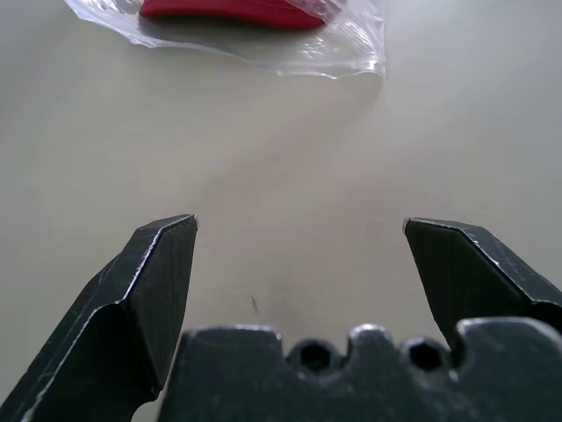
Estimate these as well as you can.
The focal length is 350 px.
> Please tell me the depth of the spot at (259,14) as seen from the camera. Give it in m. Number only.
0.229
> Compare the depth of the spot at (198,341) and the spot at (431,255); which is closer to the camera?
spot at (198,341)
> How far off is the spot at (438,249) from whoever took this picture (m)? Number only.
0.084
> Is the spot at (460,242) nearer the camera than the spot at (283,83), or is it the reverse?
spot at (460,242)
